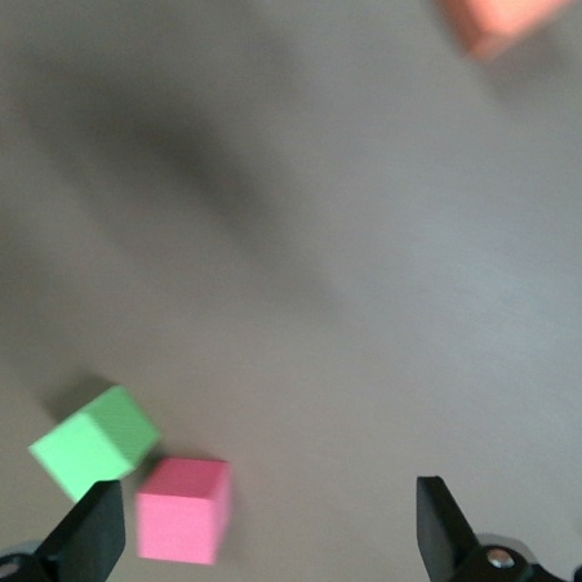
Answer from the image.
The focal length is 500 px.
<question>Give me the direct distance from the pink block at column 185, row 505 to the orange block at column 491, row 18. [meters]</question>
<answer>Straight line: 0.411 meters.</answer>
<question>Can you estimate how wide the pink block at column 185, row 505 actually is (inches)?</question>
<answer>Just about 3.1 inches.</answer>
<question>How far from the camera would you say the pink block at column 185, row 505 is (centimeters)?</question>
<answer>39.4 centimeters from the camera.</answer>
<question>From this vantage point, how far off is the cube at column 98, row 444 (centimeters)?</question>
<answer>Close to 38.7 centimeters.</answer>
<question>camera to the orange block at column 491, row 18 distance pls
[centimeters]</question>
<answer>31.6 centimeters.</answer>
